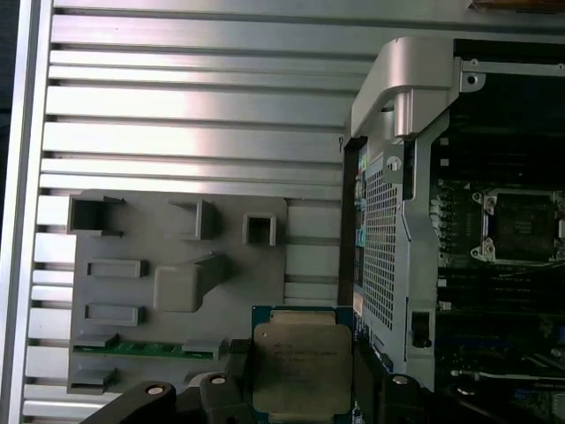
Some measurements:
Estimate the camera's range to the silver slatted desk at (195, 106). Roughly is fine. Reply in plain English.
The z-distance from the camera to the silver slatted desk at (195, 106) is 38 cm.
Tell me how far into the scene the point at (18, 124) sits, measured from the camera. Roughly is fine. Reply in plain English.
Relative to the camera, the point at (18, 124) sits at a depth of 38 cm.
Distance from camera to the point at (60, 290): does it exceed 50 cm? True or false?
false
